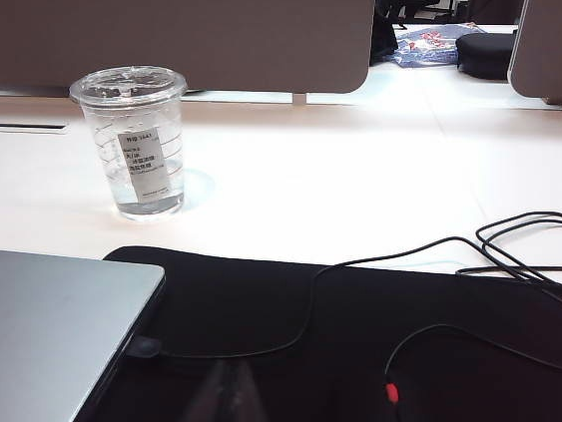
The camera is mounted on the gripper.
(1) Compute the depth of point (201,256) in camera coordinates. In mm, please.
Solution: Its depth is about 367 millimetres.
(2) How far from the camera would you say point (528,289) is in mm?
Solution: Roughly 330 millimetres from the viewpoint.
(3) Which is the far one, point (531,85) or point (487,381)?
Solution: Point (531,85) is farther.
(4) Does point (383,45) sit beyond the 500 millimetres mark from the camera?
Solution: Yes
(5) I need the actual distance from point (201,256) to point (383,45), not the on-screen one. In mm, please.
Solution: Roughly 725 millimetres in a straight line.
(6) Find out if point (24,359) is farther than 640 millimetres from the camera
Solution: No
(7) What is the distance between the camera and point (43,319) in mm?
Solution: Its depth is about 284 millimetres.
